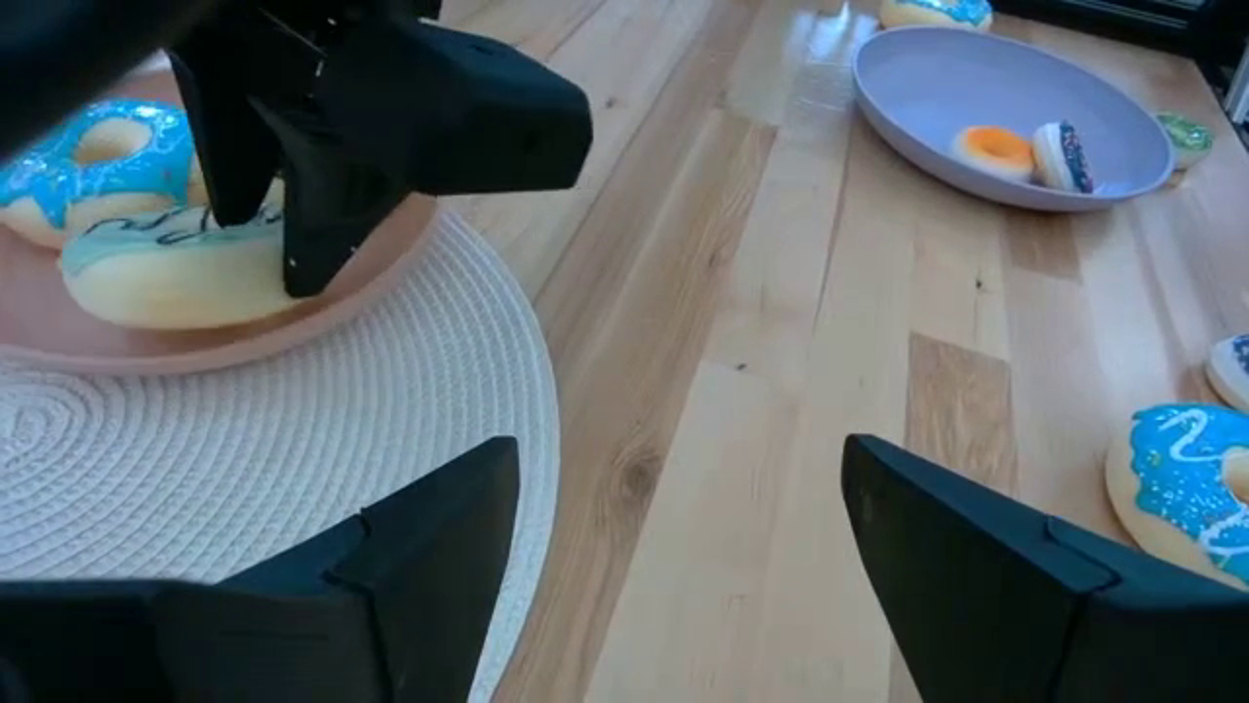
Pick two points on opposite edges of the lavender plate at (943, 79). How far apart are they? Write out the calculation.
Real span: about 18.9 cm
Opposite edges: (854, 71), (1168, 176)
Apparent span = sqrt((1168 - 854)^2 + (176 - 71)^2) = 331 px
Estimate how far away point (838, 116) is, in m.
0.41
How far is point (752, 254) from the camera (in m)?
0.31
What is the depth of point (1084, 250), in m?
0.35
